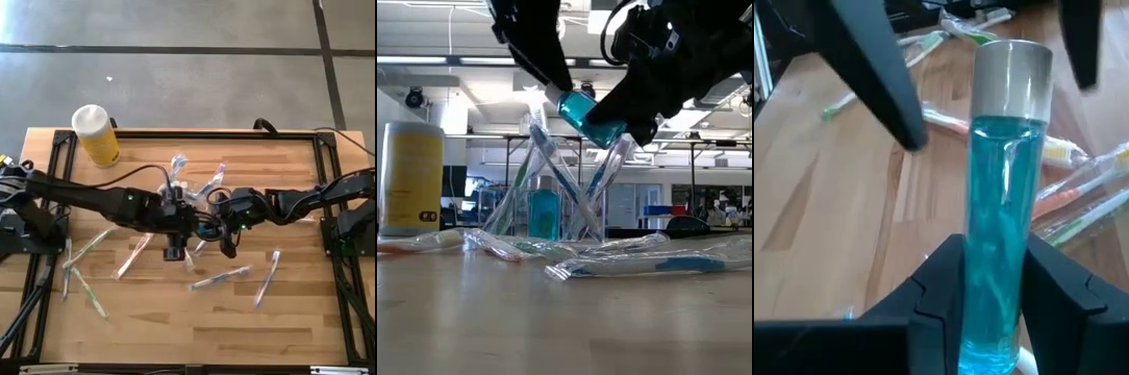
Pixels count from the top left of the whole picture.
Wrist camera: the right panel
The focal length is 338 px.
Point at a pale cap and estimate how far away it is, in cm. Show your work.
Pixel: (1015, 63)
Opposite edges: (973, 77), (1052, 83)
Apparent size = sqrt((1052 - 973)^2 + (83 - 77)^2) = 79 px
Physical size: about 2.1 cm
Distance from the camera = focal length * physical size / apparent size = 338 * 2.1 / 79 = 9.0 cm
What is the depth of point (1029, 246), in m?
0.092
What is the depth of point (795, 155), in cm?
37.9
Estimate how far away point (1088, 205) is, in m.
0.249
